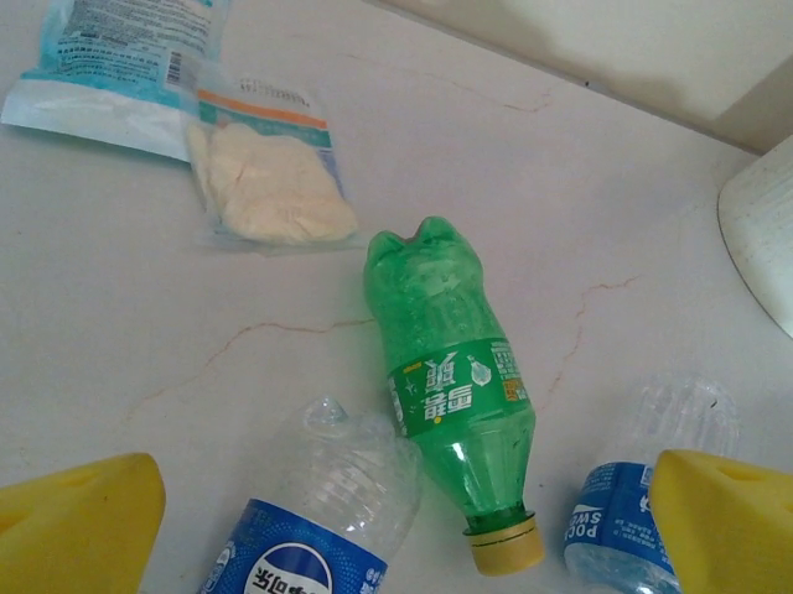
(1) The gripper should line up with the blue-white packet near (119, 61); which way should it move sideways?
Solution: left
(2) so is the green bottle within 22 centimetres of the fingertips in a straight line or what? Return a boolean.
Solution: true
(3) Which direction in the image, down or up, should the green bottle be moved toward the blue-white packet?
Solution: up
